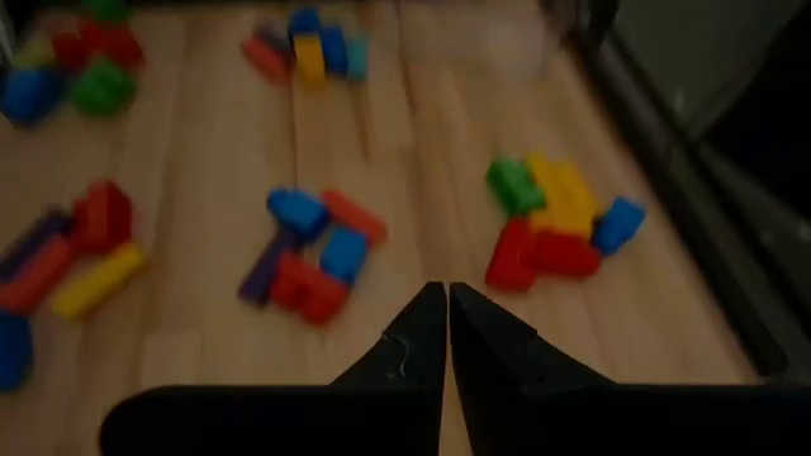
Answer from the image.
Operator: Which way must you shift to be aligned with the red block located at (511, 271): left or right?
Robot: right
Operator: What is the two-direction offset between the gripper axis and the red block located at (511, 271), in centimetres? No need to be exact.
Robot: right: 8 cm, down: 11 cm
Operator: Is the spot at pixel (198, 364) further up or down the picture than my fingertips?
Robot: down
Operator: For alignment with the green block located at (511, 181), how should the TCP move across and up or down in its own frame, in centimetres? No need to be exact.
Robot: right: 9 cm, down: 4 cm
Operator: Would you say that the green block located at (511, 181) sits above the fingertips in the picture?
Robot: yes
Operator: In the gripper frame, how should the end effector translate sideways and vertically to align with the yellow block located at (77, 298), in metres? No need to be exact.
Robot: left: 0.29 m, down: 0.12 m
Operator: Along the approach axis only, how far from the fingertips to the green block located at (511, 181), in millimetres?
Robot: 312 mm
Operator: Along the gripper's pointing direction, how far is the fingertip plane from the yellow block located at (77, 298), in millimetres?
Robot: 207 mm
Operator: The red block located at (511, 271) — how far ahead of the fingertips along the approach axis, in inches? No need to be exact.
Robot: 9 in
